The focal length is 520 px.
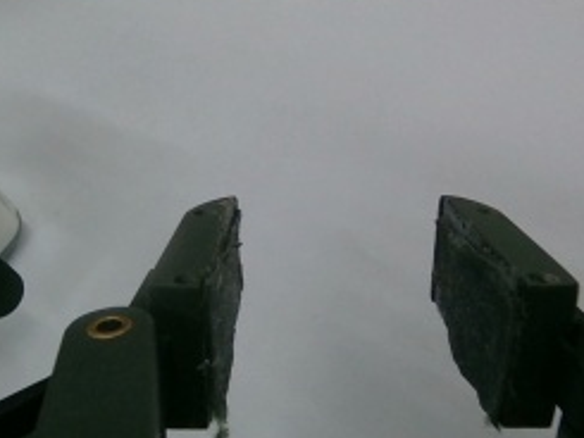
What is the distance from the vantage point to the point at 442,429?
0.130m

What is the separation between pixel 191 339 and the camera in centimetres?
7.3

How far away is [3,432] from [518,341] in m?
0.068

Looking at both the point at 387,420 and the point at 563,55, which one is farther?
the point at 563,55

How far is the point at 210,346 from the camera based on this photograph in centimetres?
7.4

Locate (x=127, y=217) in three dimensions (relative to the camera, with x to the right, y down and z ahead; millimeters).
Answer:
(-61, 0, 193)

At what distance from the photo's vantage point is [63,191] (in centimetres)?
20.8

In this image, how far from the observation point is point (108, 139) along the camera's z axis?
22.3cm

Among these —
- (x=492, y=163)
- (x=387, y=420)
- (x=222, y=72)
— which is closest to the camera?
(x=387, y=420)

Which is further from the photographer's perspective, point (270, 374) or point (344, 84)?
point (344, 84)

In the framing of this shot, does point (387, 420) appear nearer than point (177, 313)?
No

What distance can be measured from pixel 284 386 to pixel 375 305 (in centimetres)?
3.5

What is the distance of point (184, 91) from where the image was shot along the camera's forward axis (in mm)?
235

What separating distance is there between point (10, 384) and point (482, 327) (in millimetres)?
145

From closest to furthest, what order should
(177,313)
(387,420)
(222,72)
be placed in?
1. (177,313)
2. (387,420)
3. (222,72)

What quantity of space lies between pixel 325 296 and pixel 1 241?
0.120 metres

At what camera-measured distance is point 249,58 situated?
242 millimetres

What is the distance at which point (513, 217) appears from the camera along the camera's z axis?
0.538 feet

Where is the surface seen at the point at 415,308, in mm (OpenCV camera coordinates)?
(36, 26, 151)

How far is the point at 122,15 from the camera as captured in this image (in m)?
0.288

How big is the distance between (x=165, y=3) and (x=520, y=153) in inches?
8.26

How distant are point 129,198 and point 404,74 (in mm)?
122

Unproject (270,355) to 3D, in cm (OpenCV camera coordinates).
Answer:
(-0.6, 4.0, 15.1)
